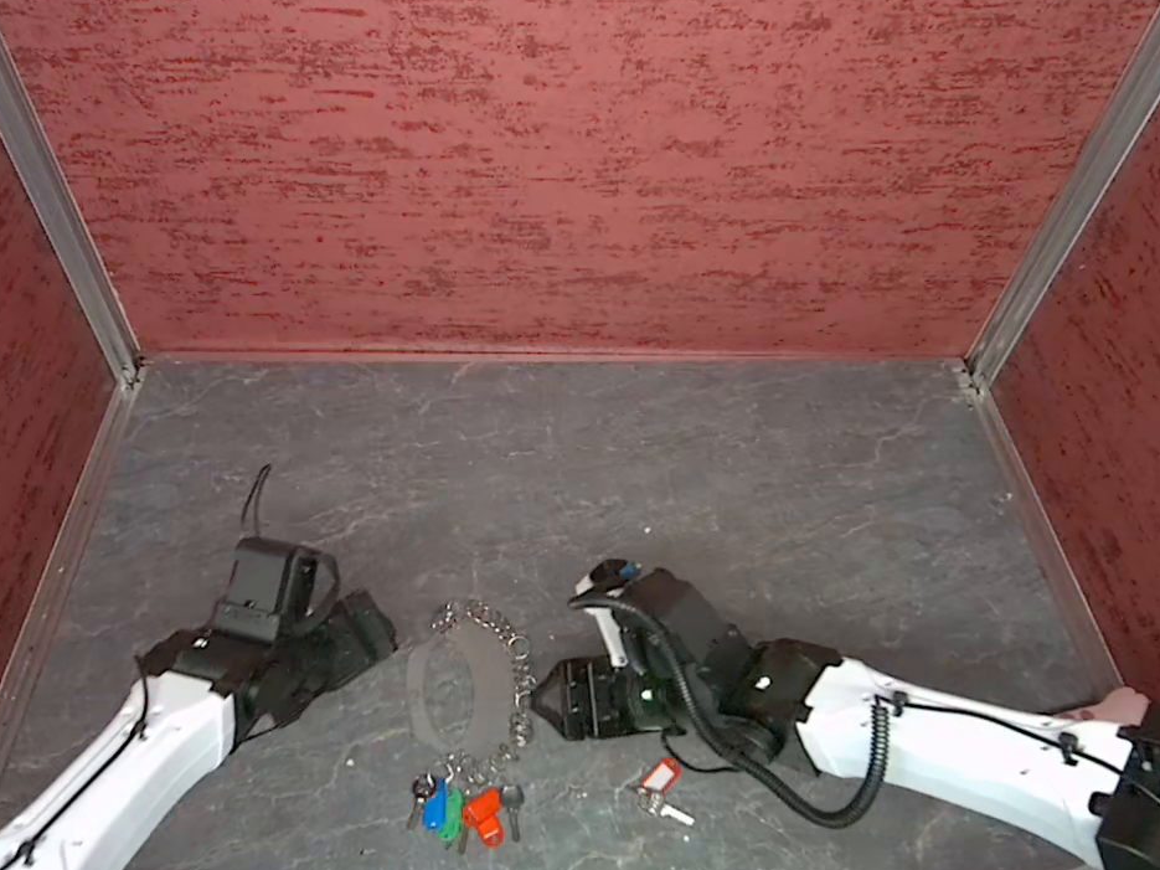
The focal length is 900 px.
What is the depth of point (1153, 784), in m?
0.482
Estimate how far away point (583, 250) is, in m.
1.129
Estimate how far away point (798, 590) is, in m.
1.013
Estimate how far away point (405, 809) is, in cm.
85.4
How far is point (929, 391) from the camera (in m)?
1.210
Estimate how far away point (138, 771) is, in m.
0.512
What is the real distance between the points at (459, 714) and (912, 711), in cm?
48.7
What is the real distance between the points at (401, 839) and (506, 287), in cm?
67.5
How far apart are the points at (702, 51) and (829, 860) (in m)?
0.804
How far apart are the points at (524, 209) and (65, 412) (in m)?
0.621
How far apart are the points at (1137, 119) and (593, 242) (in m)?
0.606
